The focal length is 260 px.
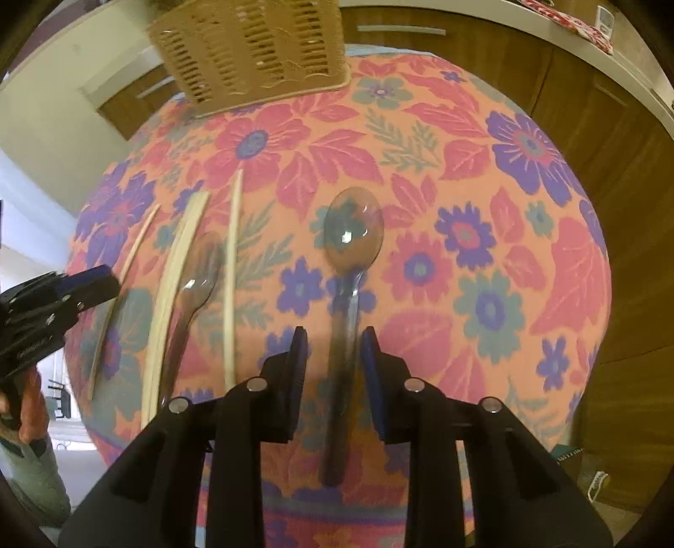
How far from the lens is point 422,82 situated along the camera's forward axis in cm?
20.6

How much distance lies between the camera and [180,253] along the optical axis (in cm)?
16.5

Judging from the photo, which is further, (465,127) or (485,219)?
(465,127)

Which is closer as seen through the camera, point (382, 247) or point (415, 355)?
point (415, 355)

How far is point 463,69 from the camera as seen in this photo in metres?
0.215

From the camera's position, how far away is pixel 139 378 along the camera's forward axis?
0.455ft

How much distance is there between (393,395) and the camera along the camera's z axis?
0.244 feet

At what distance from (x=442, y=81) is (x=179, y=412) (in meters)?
0.331

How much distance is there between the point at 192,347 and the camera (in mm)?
142

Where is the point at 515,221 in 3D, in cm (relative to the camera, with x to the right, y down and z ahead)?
(12.2, -3.6, 14.2)

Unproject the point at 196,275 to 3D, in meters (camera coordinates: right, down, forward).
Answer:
(-0.096, 0.001, 0.159)

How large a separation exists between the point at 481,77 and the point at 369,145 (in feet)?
1.301

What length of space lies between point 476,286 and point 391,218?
2.58 inches

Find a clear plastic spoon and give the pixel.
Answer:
(351,235)

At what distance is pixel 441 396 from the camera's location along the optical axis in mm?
70

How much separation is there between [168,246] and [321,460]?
184 mm

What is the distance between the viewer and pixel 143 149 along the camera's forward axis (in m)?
0.239

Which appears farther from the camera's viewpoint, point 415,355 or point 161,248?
point 161,248
